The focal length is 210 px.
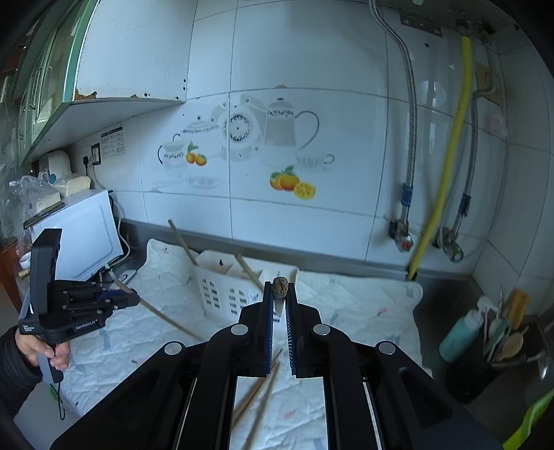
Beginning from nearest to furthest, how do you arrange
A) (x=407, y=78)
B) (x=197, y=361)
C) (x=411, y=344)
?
(x=197, y=361)
(x=407, y=78)
(x=411, y=344)

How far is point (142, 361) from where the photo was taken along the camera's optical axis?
0.979 feet

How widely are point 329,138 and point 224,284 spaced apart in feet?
1.112

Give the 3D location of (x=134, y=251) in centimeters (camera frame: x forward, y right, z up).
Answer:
(67.0, -53.2, -6.1)

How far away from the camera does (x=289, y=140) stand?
40.0 cm

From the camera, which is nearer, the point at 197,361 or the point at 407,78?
the point at 197,361

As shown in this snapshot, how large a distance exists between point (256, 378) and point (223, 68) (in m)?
0.631

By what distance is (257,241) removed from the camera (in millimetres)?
523

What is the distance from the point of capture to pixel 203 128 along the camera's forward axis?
0.436 meters

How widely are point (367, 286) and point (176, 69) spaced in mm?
672

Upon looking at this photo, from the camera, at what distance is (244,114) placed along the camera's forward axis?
399mm

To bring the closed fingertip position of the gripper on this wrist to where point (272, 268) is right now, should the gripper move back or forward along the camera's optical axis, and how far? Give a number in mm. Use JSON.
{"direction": "forward", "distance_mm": 270}

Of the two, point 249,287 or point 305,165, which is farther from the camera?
point 305,165

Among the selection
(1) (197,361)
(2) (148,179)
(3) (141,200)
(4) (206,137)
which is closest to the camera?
(1) (197,361)

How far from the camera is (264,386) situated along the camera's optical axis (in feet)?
0.963

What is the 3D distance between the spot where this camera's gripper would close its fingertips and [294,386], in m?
0.279

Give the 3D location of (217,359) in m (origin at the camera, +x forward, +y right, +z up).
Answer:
(0.059, -0.019, -0.040)

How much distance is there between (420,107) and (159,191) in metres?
0.687

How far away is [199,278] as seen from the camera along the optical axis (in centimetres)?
38.6

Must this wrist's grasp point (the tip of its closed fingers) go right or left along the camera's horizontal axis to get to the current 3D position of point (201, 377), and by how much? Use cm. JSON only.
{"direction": "left", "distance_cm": 2.3}

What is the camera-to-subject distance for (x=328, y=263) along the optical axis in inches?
18.52

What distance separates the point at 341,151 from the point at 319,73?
0.554 feet

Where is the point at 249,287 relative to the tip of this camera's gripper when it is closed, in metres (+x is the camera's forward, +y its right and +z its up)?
(0.221, -0.047, -0.051)

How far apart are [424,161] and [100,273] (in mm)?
897

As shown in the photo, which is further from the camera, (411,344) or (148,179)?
(148,179)

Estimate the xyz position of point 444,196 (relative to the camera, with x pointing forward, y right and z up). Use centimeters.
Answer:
(31.0, 32.2, 7.5)

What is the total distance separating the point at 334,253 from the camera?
1.568 feet
